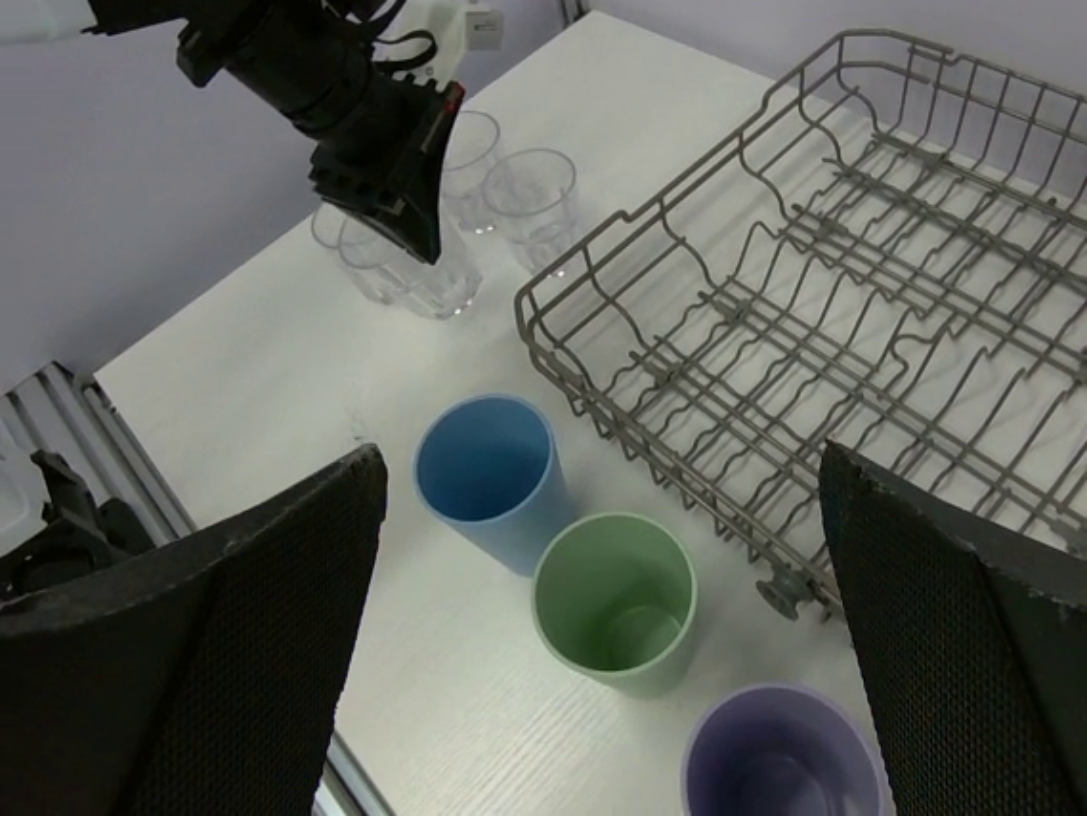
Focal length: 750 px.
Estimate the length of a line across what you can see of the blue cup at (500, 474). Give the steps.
Physical span ≈ 8.6 cm
Opposite edges: (457, 532), (544, 418)
Span in pixels = sqrt((544 - 457)^2 + (532 - 418)^2) = 143 px
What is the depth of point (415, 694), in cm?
49.5
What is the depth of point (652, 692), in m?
0.449
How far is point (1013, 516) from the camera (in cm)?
49.3
